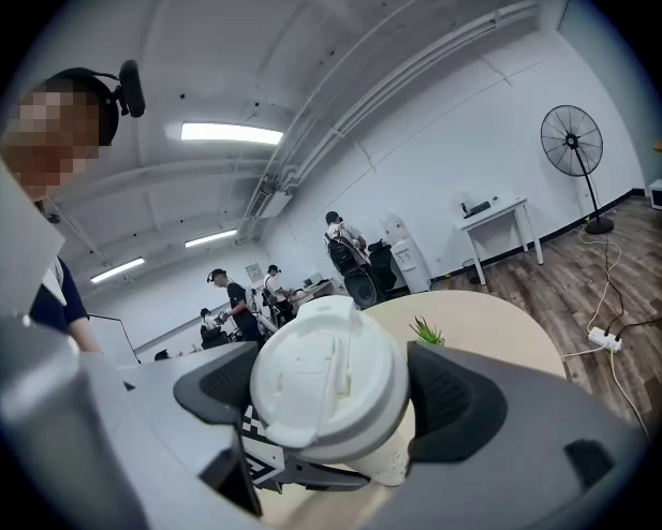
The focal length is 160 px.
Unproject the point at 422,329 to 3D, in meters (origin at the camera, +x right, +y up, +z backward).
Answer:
(0.214, -0.152, -0.338)

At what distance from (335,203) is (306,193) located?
0.82m

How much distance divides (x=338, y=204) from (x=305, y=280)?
194.0cm

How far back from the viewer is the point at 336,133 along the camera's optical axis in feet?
6.71

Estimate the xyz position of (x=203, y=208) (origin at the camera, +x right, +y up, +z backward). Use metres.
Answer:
(-2.848, 1.259, -2.965)

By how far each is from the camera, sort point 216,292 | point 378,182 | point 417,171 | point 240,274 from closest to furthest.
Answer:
point 417,171 → point 378,182 → point 216,292 → point 240,274

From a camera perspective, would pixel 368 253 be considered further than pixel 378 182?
Yes

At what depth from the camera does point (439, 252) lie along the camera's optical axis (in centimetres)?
218.9

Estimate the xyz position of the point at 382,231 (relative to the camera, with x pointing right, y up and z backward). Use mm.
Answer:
(866, 569, -2635)

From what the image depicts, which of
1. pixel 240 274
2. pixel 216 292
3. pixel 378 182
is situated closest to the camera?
pixel 378 182

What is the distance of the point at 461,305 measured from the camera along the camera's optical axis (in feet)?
1.51

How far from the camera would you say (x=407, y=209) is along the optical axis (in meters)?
2.28

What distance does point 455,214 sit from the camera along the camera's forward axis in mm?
1886

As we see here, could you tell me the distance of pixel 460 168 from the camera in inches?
64.72

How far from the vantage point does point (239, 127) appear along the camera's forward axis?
137.0 cm

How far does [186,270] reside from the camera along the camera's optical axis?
11.436 feet

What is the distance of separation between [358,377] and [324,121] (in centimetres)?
334.5

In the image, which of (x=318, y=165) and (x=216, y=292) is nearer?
(x=318, y=165)

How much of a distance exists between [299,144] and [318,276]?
108.47 inches

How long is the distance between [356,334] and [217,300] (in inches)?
194.00

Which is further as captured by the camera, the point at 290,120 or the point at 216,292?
the point at 216,292

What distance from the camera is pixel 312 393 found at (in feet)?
0.19

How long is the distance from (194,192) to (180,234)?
4.541 ft
